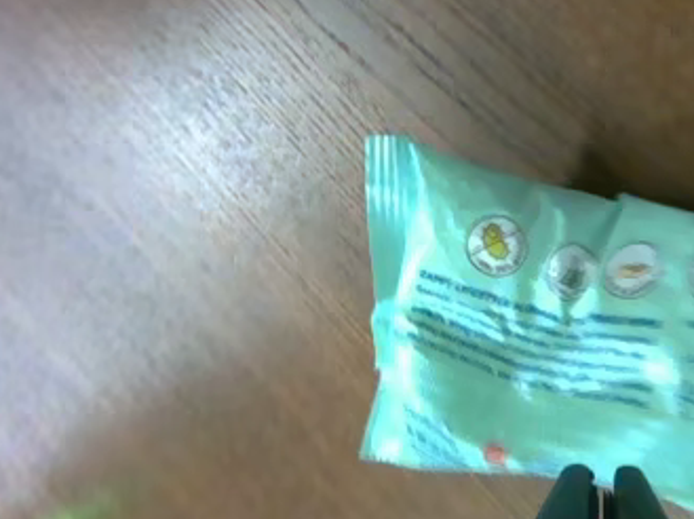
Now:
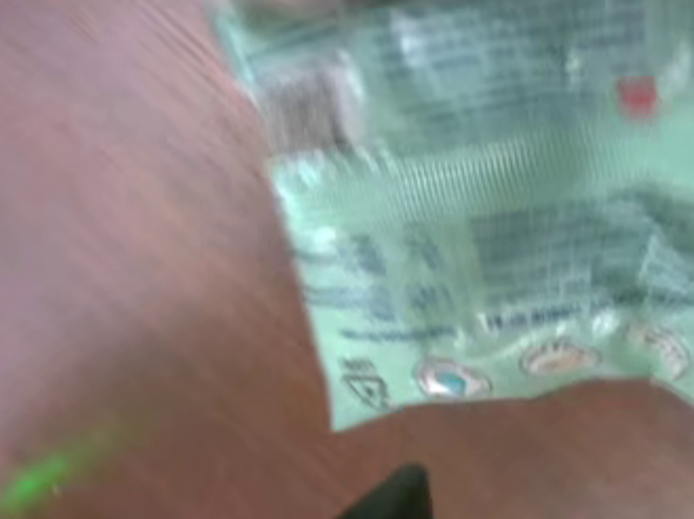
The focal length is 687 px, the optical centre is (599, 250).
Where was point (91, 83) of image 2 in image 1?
[296, 190]
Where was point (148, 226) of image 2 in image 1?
[309, 311]
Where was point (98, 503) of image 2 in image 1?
out of view
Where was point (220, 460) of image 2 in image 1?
out of view
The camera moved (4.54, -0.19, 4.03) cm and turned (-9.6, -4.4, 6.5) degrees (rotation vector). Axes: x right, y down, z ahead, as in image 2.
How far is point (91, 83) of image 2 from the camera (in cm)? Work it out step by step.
In image 1: (296, 190)
Lens distortion: small
Corrected for the turn = (296, 190) rotated by (9.6, 4.4, -6.5) degrees = (339, 107)
Disparity in x = 339 - 91 = 248 px
Pixels from centre = 339 - 599 = -260 px
Depth = (focal length * move right - pixels from centre * move ahead) / disparity = (687 * 4.54 - (-260) * 4.03) / 248 = (3118.98 - (-1047.8)) / 248 = 4166.78 / 248 = 16.8 cm
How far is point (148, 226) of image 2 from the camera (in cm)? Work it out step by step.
In image 1: (309, 311)
Lens distortion: small
Corrected for the turn = (309, 311) rotated by (9.6, 4.4, -6.5) degrees = (372, 224)
Disparity in x = 372 - 148 = 224 px
Pixels from centre = 372 - 599 = -227 px
Depth = (focal length * move right - pixels from centre * move ahead) / disparity = (687 * 4.54 - (-227) * 4.03) / 224 = (3118.98 - (-914.81)) / 224 = 4033.79 / 224 = 18.0 cm
